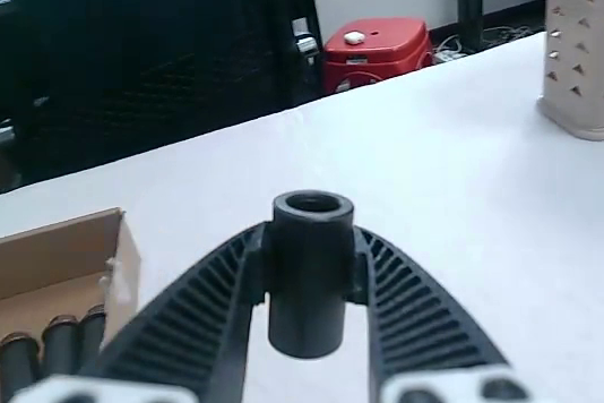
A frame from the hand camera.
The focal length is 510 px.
Based on the photo, the length of the black sleeve is estimated at 4.2 cm.
The breadth of the black sleeve is about 2.1 cm.
